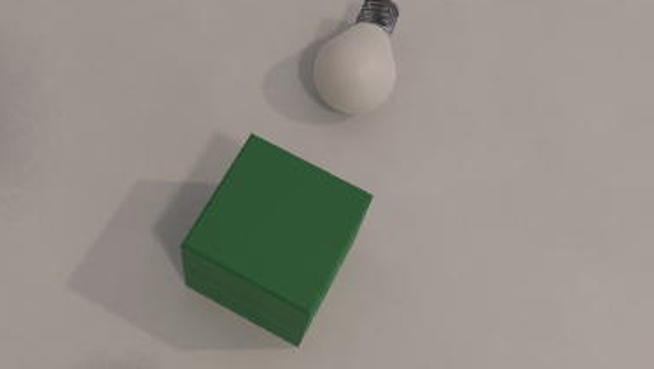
Question: Which is farther out, the block near [273, 238] or point [146, 151]?
Answer: point [146, 151]

Question: Find the distance between the bulb near [361, 60] and the camera. [inches] Leave out the unit.
Answer: 9.2

Question: Is point [590, 303] nearer than 7 inches to the camera or not? Answer yes or no.
Answer: No.

Question: Work out whether point [4, 179] or point [516, 58] is the more distant one.
Answer: point [516, 58]

Question: If you measured from the camera, would point [35, 334] or point [525, 23] be closer?
Answer: point [35, 334]

